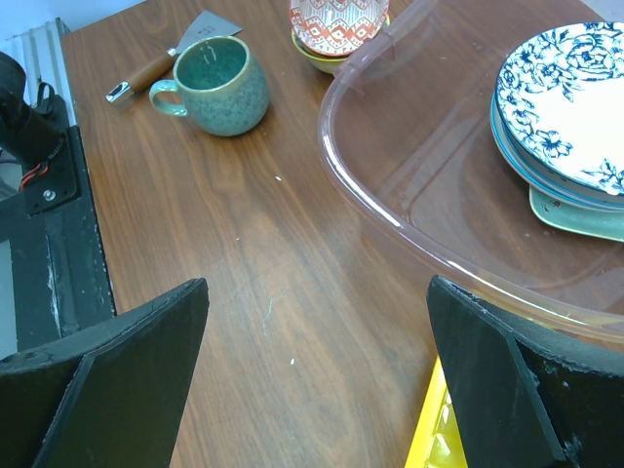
(1) If I pad the canvas so the teal mug ends up centred, which side needs the extra padding, right or left?
Solution: left
(2) Would a sideways shift to the camera's left take the gripper away from or toward the teal mug?
Solution: toward
(3) Sweeping sideways from the photo's centre, which direction gets you to the edge without ever passing the blue floral plate at 560,87, left or right?
Solution: left
